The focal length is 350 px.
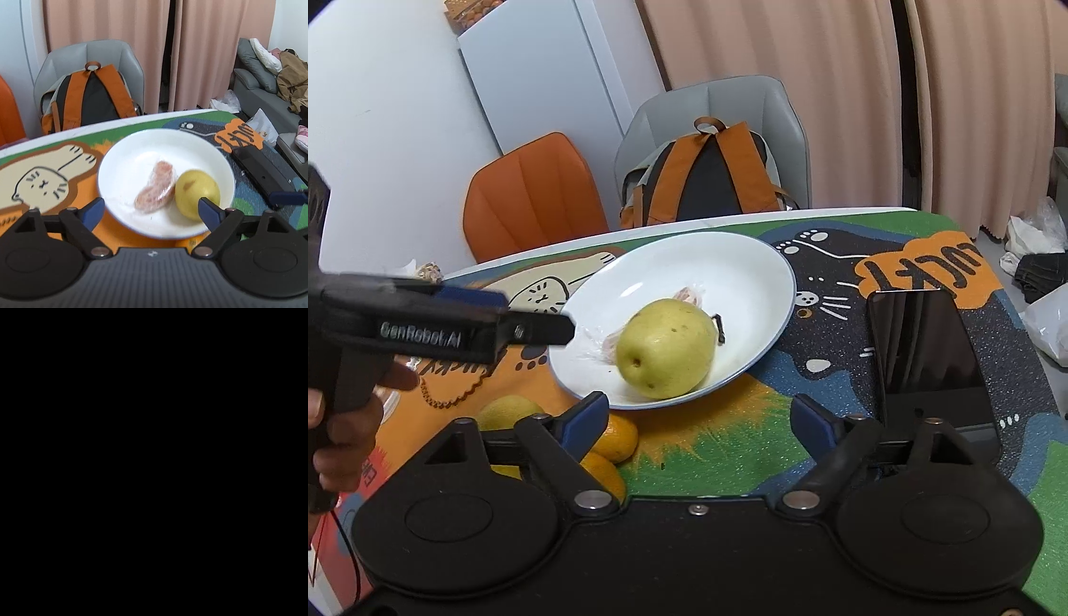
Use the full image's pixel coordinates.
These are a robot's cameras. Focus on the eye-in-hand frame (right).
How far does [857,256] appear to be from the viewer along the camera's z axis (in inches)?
12.82

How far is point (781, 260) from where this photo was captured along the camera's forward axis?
0.279 m

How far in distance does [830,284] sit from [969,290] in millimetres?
134

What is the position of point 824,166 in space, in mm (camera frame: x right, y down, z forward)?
(540, -628, 1352)

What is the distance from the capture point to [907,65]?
981 millimetres

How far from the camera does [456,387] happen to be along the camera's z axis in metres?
0.335

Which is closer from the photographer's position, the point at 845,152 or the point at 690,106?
the point at 690,106

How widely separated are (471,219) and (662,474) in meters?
1.115

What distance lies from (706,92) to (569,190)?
51.0 cm

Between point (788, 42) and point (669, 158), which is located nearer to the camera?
point (669, 158)

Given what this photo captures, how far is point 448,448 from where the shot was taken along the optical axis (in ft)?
0.230

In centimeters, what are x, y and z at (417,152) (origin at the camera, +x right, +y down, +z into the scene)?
(-86.9, -50.1, 75.2)

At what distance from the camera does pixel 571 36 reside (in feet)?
2.535

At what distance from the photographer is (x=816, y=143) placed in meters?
1.295

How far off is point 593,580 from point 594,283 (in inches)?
12.67

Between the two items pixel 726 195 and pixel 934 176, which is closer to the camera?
pixel 726 195

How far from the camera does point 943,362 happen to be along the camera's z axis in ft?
0.644

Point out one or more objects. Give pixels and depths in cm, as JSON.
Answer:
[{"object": "black phone", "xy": [926, 351], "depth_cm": 20.7}, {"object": "colourful worktop", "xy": [736, 426], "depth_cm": 22.4}]
